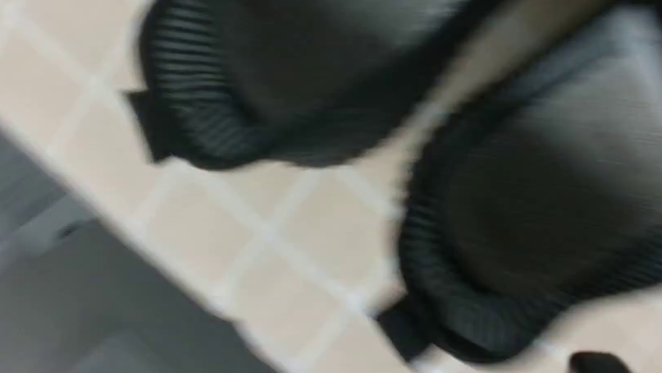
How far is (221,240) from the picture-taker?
307mm

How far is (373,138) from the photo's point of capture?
0.258 metres

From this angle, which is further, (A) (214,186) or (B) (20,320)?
(B) (20,320)

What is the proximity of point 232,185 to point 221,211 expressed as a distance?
1.2cm

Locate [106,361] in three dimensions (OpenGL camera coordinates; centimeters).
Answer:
(-15.9, -12.4, -53.0)

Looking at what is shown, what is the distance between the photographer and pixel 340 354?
302 mm

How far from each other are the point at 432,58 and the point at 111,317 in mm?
420

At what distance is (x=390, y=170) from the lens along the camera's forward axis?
0.282 meters

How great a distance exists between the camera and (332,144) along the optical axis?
24.0cm

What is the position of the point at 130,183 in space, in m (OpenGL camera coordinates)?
(-0.083, 0.001, -0.314)

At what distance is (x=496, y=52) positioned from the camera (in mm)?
264

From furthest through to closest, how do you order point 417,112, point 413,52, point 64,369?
point 64,369
point 417,112
point 413,52

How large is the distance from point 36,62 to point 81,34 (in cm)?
2.5

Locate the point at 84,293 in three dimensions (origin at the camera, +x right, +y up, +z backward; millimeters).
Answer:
(-187, -82, -573)

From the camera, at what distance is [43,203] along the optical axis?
1.967 feet

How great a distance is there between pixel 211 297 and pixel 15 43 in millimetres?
132

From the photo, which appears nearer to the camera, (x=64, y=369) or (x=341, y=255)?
(x=341, y=255)

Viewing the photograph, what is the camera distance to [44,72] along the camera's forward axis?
316mm

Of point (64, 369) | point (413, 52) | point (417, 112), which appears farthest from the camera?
point (64, 369)

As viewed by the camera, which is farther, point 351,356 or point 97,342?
point 97,342

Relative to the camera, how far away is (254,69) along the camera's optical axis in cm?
23.1

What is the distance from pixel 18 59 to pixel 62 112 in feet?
0.093

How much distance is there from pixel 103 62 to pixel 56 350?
28.8cm
